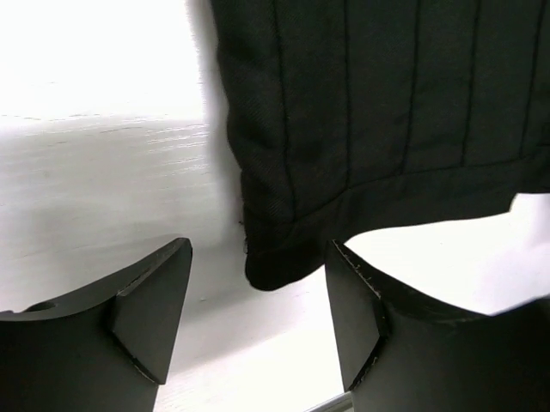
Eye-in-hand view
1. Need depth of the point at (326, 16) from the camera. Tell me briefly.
5.2 inches from the camera.
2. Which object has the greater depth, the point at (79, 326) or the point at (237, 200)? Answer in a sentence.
That would be the point at (237, 200).
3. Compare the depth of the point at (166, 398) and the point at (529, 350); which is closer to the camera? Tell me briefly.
The point at (529, 350), by the look of it.
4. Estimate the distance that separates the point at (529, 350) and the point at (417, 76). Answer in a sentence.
They're about 6.2 inches apart.
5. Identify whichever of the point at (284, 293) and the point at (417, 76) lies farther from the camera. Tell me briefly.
Probably the point at (284, 293).
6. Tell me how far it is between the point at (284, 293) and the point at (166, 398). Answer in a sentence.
My estimate is 3.6 inches.
